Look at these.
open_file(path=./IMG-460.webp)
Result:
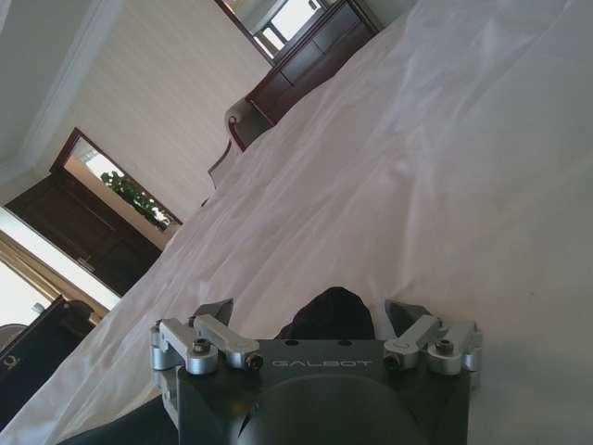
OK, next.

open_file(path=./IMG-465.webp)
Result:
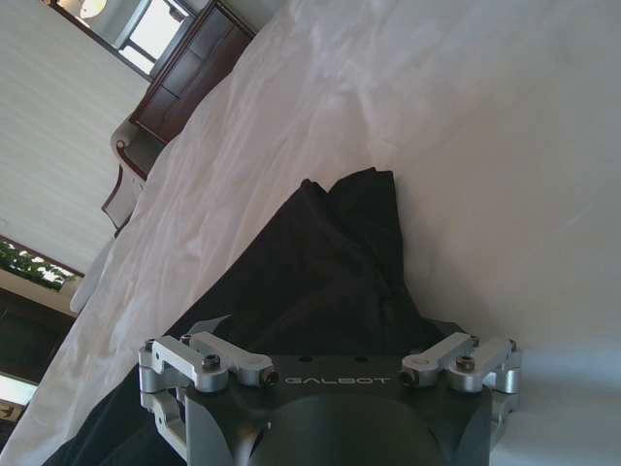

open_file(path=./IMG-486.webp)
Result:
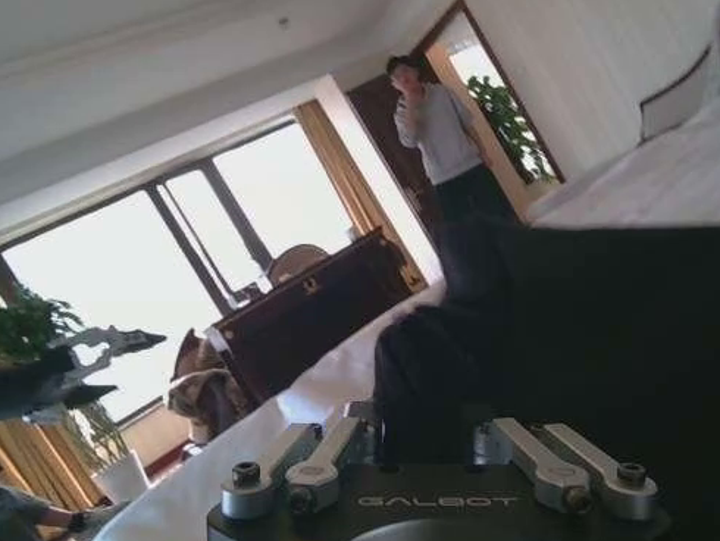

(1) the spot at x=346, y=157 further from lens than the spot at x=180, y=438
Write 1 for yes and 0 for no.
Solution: 1
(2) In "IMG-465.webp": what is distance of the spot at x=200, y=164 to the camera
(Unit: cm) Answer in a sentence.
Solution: The distance between the lens and the spot at x=200, y=164 is 83.5 cm.
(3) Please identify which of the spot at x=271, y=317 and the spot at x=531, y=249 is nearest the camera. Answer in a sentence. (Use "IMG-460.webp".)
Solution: Of the spot at x=271, y=317 and the spot at x=531, y=249, the shallower in depth is the spot at x=531, y=249.
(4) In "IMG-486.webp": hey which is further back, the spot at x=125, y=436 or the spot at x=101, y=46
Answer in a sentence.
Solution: Depth comparison of the spot at x=125, y=436 and the spot at x=101, y=46: the farther is the spot at x=125, y=436.
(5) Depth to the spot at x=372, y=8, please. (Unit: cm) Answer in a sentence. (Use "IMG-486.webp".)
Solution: Along the camera's viewing axis, the spot at x=372, y=8 is 475.7 cm out.
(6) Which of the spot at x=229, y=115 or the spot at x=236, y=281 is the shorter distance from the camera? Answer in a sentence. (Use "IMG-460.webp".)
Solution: Of the spot at x=229, y=115 and the spot at x=236, y=281, the lower depth value goes to the spot at x=236, y=281.
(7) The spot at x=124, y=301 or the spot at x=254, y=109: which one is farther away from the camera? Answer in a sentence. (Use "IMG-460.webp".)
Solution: Depth comparison of the spot at x=124, y=301 and the spot at x=254, y=109: the farther is the spot at x=254, y=109.
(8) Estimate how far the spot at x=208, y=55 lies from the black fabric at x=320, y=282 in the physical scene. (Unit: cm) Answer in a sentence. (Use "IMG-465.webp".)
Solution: Going straight from the black fabric at x=320, y=282 to the spot at x=208, y=55 covers 302.8 cm.
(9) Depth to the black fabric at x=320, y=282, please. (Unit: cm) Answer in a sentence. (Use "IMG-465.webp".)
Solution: The black fabric at x=320, y=282 appears at a camera distance of 24.8 cm.
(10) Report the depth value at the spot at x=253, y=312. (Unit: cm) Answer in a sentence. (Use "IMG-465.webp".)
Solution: The range from the camera to the spot at x=253, y=312 is 29.0 cm.
